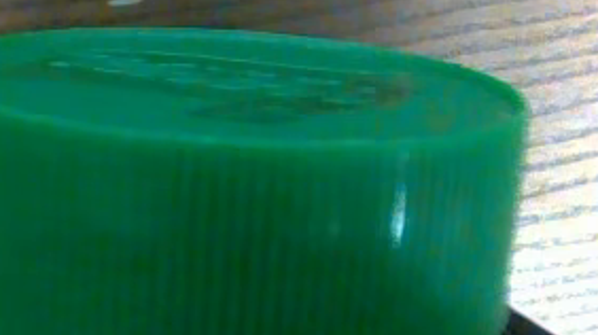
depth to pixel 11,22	0.10 meters
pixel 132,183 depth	0.07 meters
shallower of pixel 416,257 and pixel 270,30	Pixel 416,257
